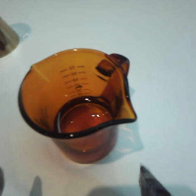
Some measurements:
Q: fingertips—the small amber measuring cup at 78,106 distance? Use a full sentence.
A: The small amber measuring cup at 78,106 lies roughly 62mm from the fingertips.
